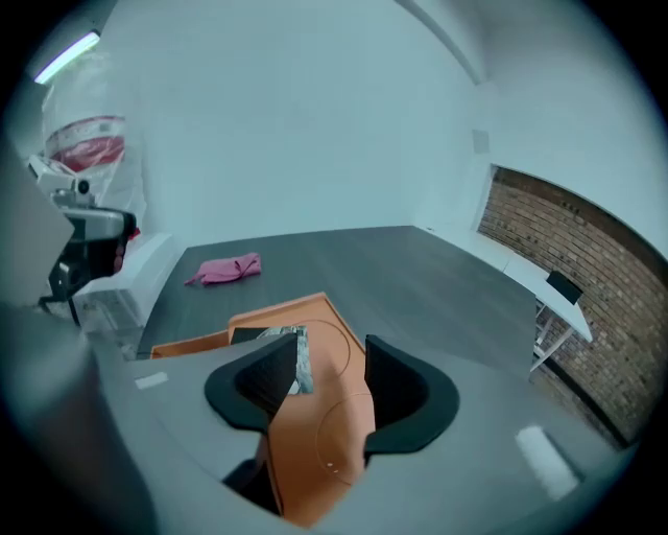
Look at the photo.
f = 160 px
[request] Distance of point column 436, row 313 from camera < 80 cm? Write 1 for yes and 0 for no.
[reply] 1
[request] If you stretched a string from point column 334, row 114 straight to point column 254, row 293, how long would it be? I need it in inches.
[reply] about 25.5 in
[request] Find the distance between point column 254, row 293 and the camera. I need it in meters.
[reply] about 0.322 m
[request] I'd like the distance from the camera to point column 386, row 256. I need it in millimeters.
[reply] about 527 mm
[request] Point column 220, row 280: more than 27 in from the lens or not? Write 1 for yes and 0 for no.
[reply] 0
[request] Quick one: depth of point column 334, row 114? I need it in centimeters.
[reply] about 46.1 cm
